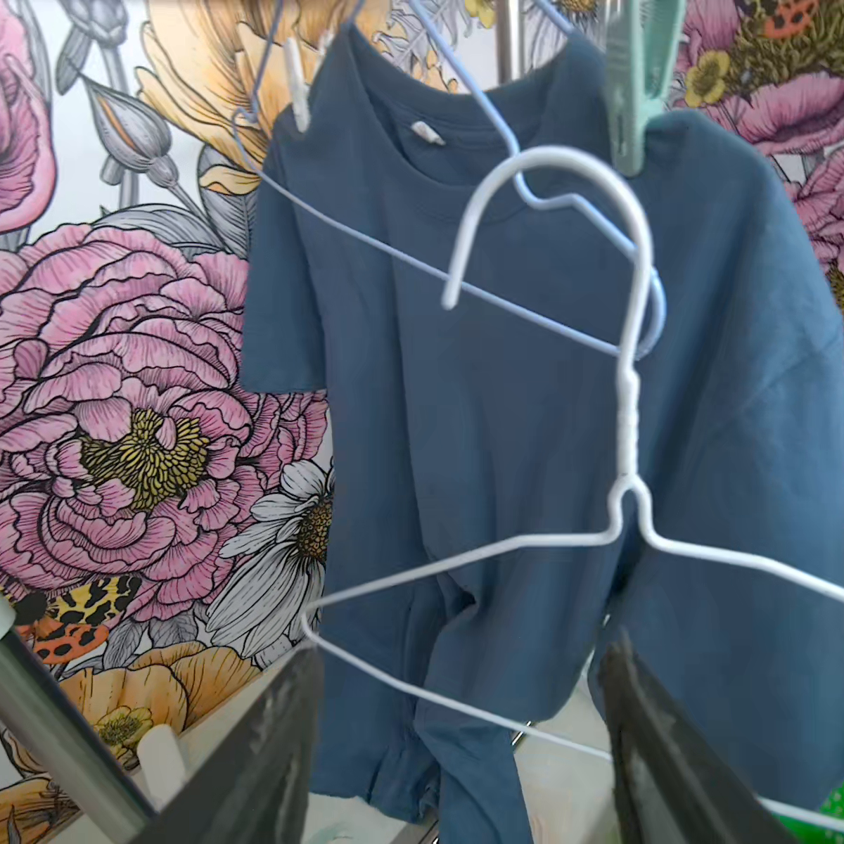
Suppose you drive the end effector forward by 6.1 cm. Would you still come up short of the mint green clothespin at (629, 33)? yep
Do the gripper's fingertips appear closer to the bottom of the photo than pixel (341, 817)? nope
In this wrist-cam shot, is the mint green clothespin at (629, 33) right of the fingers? yep
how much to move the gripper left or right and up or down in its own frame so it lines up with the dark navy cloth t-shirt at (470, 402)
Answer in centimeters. 0.2 cm right / 6.3 cm down
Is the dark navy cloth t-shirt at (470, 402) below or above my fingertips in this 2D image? above
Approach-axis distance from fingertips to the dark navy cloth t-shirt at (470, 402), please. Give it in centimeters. 24.6 cm
